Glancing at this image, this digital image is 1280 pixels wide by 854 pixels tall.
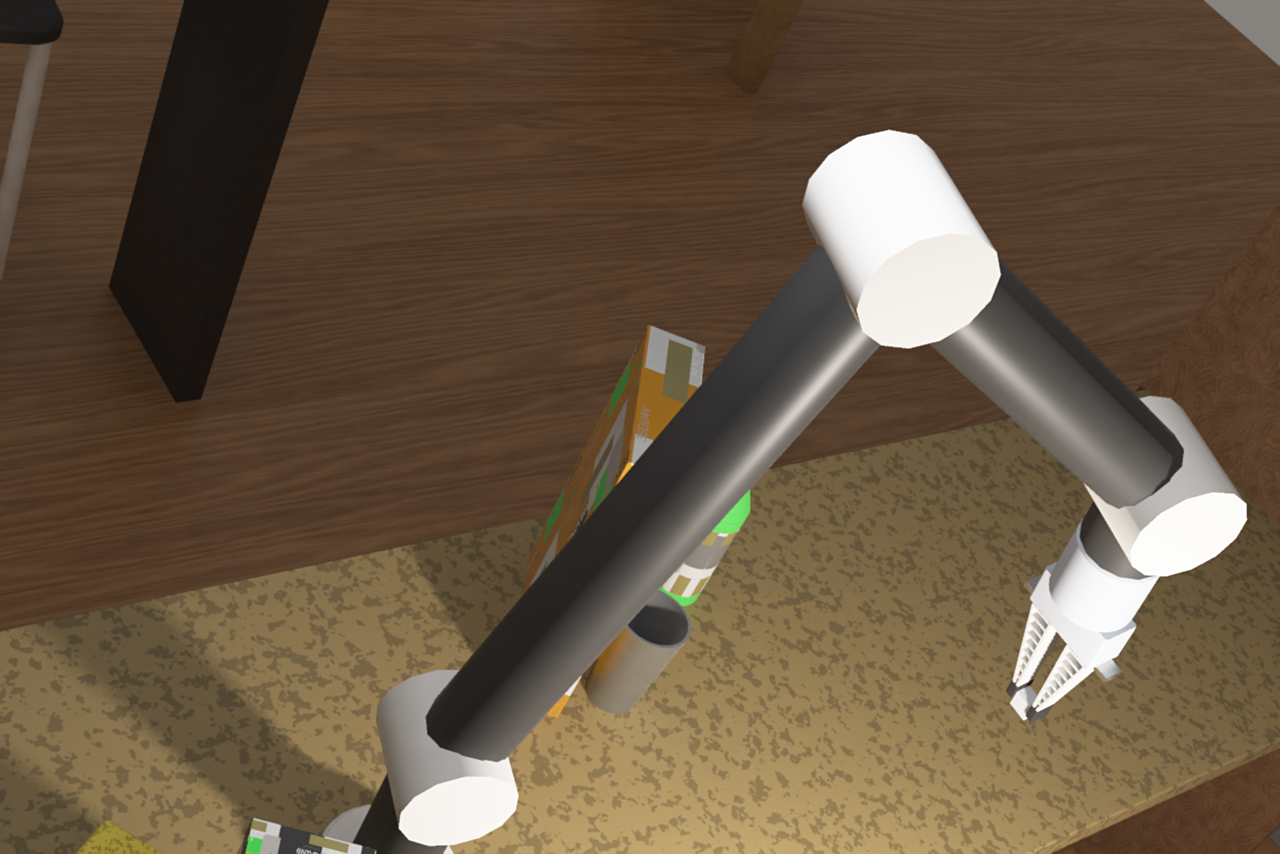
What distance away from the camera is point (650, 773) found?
1.66m

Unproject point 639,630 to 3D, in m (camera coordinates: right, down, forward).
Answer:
(0.000, 0.191, 1.697)

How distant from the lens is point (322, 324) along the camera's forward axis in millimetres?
2937

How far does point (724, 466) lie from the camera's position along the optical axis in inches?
45.10

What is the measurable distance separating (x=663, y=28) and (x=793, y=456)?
139.8 cm

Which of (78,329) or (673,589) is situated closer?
(673,589)

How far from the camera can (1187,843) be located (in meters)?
2.57

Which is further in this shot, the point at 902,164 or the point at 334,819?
the point at 334,819

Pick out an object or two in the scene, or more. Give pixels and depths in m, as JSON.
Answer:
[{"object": "cup", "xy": [637, 656], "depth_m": 1.631}]

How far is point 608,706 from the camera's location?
5.535 feet

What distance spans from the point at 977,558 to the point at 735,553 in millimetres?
329

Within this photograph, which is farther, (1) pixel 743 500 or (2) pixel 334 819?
(1) pixel 743 500

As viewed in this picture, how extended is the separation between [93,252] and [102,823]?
5.392 ft

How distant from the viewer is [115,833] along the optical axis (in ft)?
4.51

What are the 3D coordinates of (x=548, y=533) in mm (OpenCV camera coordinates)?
(-88, 102, 1734)

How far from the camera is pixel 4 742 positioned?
142.4 cm

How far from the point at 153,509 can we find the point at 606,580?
1.46 meters

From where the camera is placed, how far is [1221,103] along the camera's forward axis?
5.16 metres
